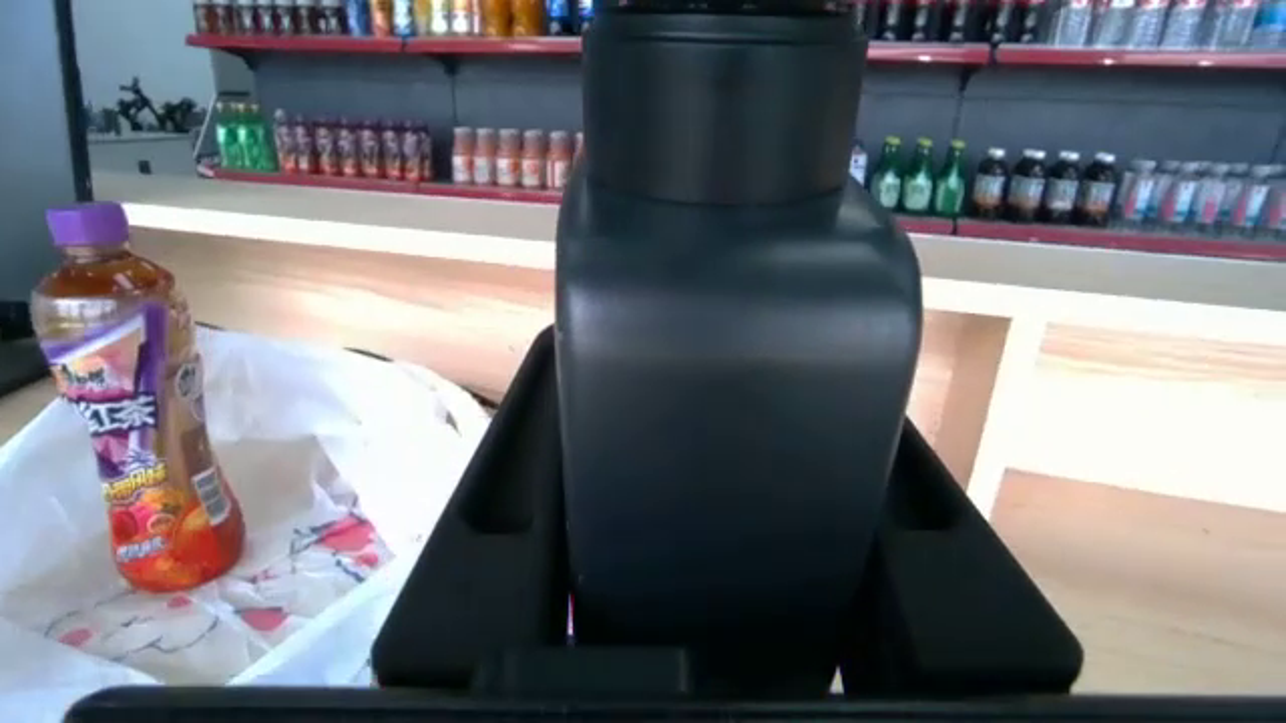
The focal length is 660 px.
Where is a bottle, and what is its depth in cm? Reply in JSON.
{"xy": [109, 308], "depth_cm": 31.5}
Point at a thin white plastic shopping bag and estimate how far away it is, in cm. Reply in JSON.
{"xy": [346, 430], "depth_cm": 46.7}
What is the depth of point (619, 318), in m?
0.060
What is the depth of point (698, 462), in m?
0.067
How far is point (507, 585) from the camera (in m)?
0.074
